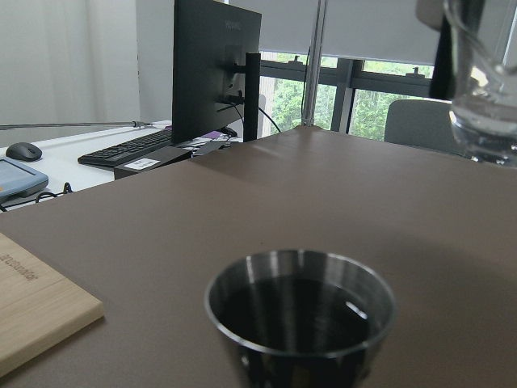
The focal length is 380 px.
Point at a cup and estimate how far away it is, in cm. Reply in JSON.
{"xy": [298, 318], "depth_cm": 11.5}
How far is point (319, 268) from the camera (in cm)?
11.3
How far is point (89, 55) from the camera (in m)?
2.349
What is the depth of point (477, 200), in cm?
76.5
